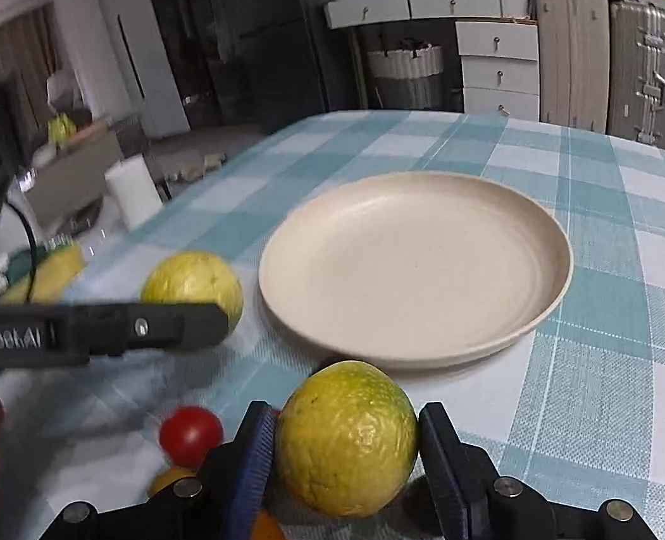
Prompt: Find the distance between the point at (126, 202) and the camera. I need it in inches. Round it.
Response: About 23 inches

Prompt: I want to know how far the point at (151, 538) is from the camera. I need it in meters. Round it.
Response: About 0.05 meters

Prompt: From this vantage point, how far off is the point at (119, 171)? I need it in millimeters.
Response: About 557 millimeters

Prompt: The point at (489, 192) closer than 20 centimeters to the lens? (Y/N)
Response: N

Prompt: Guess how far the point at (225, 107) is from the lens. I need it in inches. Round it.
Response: About 99 inches

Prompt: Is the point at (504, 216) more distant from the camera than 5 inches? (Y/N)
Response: Y

